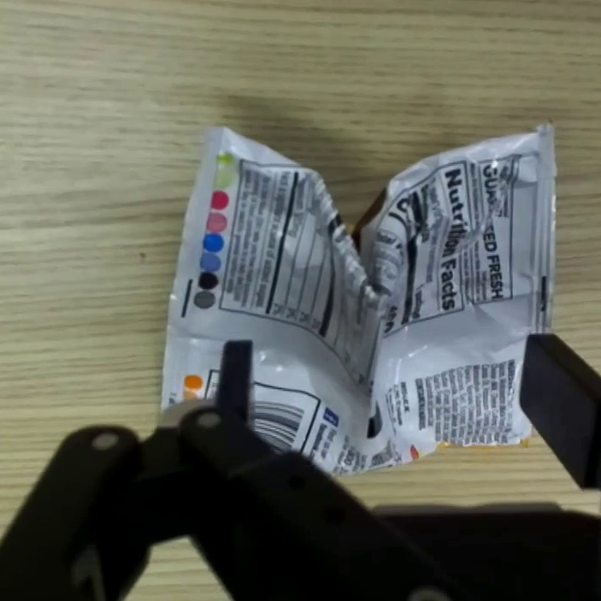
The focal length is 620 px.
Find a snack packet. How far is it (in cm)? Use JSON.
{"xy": [389, 323], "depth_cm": 17.5}
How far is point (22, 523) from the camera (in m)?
0.090
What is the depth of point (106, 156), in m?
0.182
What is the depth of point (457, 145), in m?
0.192
